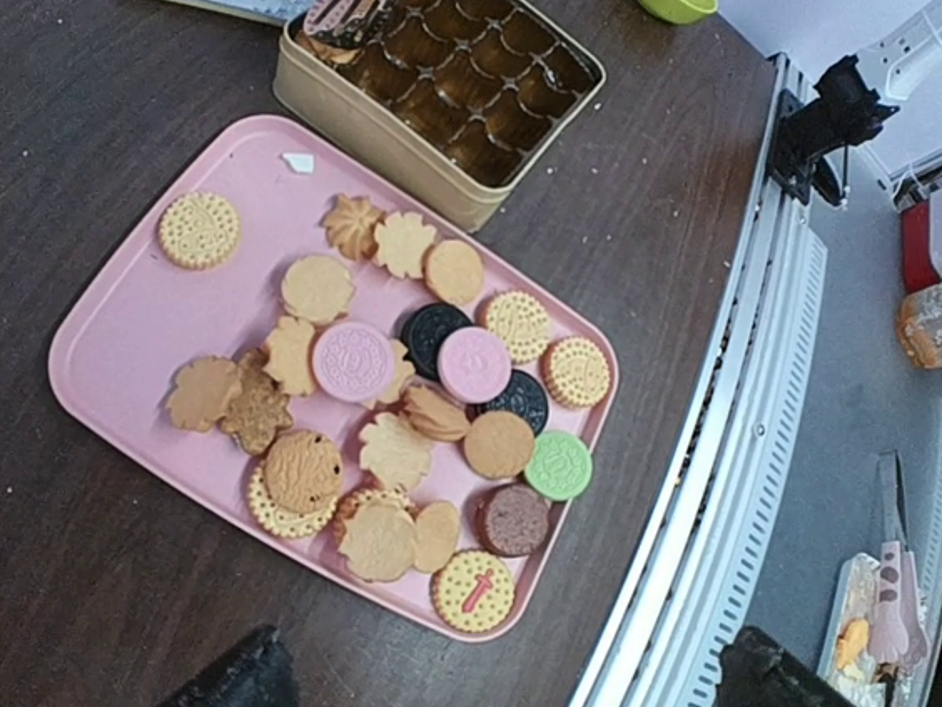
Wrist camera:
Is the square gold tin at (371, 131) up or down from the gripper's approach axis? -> Up
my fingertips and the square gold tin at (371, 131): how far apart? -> Approx. 310 mm
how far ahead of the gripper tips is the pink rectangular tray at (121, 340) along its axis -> Approx. 177 mm
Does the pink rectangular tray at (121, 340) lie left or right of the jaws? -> Left
